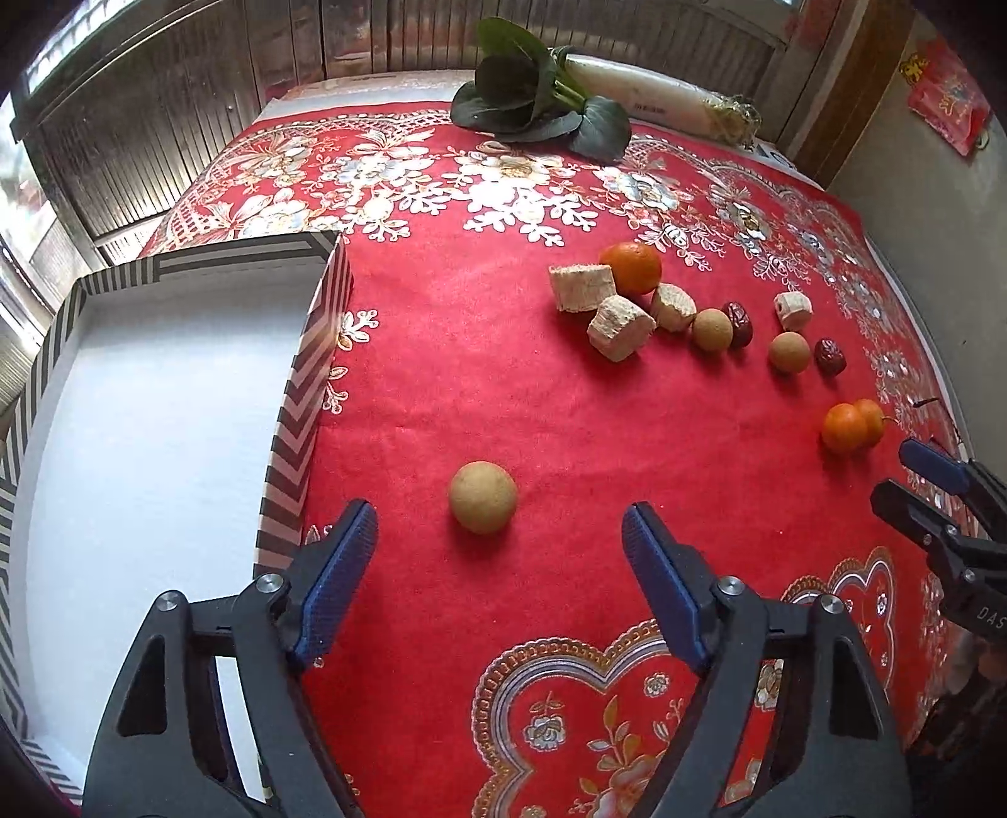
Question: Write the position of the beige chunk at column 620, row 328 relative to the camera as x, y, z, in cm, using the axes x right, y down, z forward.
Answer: (5.3, -3.6, 15.9)

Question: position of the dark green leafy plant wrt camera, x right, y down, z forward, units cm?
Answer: (2.1, -27.5, 25.4)

